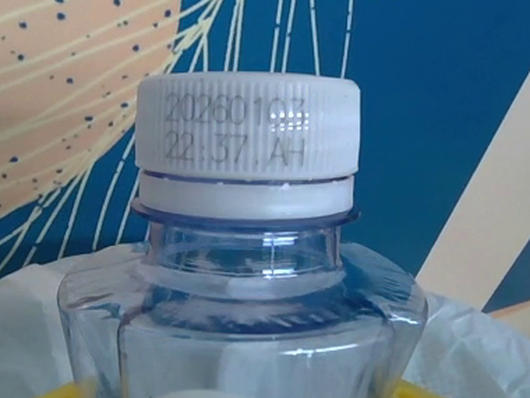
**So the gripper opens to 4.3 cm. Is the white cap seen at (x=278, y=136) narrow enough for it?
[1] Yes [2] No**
1

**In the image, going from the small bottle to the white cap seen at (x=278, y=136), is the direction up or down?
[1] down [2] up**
2

